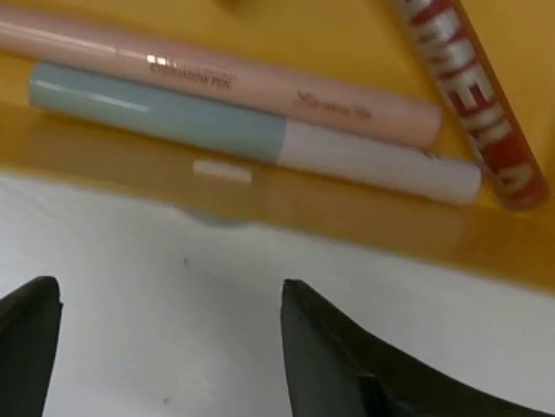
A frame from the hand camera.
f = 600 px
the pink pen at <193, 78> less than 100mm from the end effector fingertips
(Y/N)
Y.
